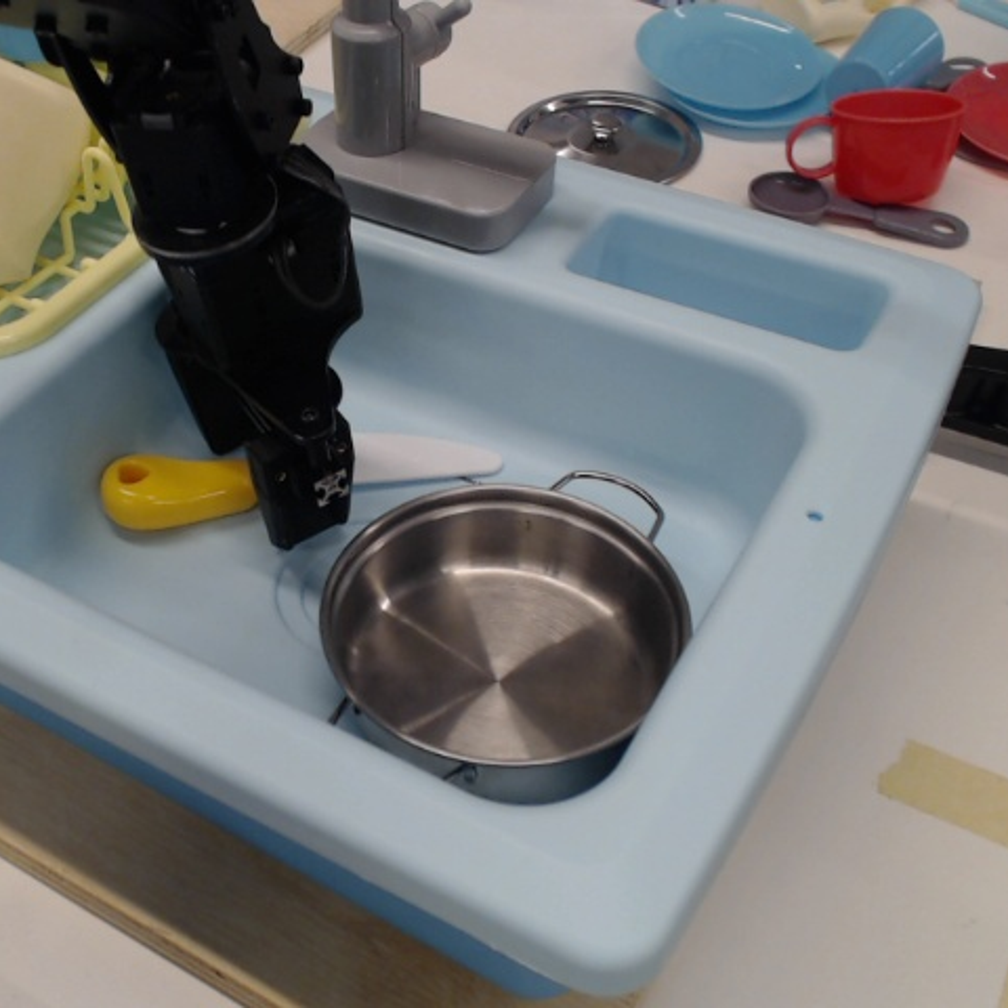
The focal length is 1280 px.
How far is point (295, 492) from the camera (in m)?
0.37
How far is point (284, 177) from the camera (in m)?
0.34
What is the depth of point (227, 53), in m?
0.29
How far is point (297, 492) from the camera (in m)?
0.37
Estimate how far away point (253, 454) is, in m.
0.36
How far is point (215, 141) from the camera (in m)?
0.31
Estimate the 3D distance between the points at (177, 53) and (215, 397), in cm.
15.6
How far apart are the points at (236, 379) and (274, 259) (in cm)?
3.6
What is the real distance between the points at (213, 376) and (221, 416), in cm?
1.8
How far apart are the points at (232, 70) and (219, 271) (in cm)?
6.0
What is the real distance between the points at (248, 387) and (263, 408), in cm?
1.0
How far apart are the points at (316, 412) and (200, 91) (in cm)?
8.8
